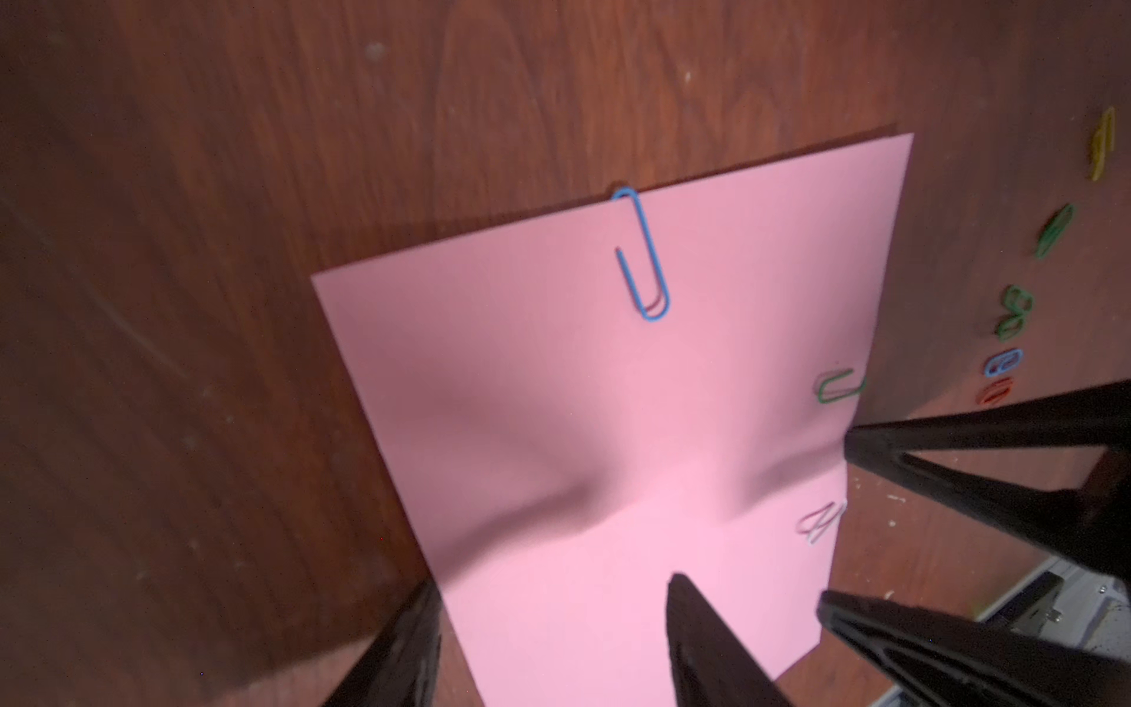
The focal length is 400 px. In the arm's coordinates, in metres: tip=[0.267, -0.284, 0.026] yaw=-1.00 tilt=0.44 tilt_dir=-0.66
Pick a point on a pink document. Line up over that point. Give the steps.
Pink document: pixel (521, 366)
Where the gripper would land: (540, 555)
Error right in the image ≈ -0.004 m
Error up in the image ≈ 0.050 m
Image right, in the arm's axes = (cos(yaw), sin(yaw)) = (cos(-1.00), sin(-1.00)) = (0.540, -0.841)
Image up, in the arm's axes = (-sin(yaw), cos(yaw)) = (0.841, 0.540)
Move = error right × image right + error up × image up = -0.004 × (0.540, -0.841) + 0.050 × (0.841, 0.540) = (0.040, 0.030) m
Target = tip + move = (0.267, -0.284) + (0.040, 0.030) = (0.307, -0.254) m
Length of the move = √(0.040² + 0.030²) = 0.050 m
Lined up already (within 0.02 m)? 0.050 ≥ 0.02, so no
